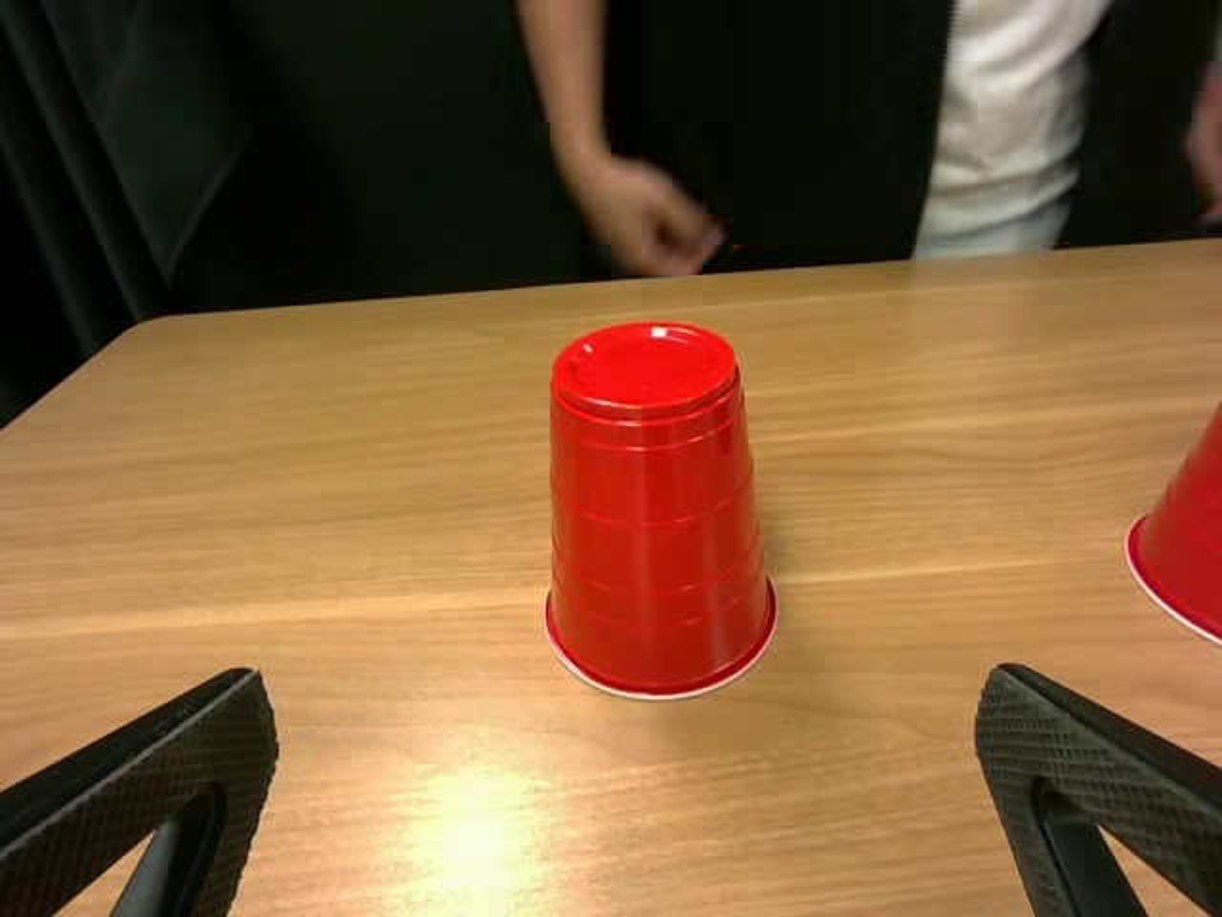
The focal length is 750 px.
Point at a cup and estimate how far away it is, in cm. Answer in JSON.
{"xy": [659, 602], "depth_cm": 25.6}
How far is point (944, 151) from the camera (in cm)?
59.9
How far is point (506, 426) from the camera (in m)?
0.44
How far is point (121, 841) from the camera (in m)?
0.06
